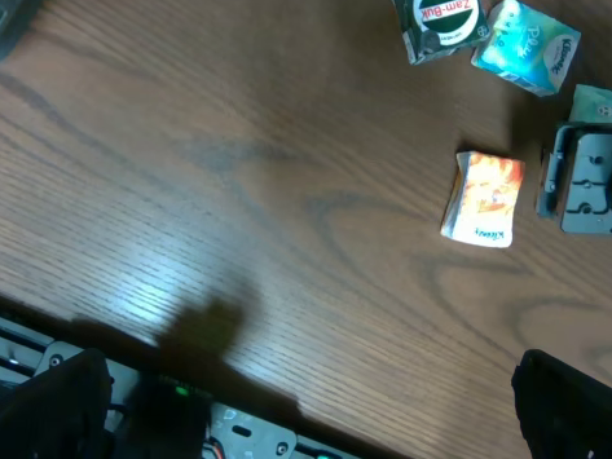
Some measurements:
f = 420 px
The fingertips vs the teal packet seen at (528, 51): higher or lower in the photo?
In the photo, the fingertips appear lower than the teal packet seen at (528, 51).
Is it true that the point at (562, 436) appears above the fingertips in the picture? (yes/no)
No.
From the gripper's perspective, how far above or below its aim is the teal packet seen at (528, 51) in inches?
The teal packet seen at (528, 51) is 2.1 inches up.
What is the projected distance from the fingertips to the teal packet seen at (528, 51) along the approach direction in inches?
About 11.6 inches along the axis.
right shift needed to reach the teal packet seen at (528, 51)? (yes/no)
Yes
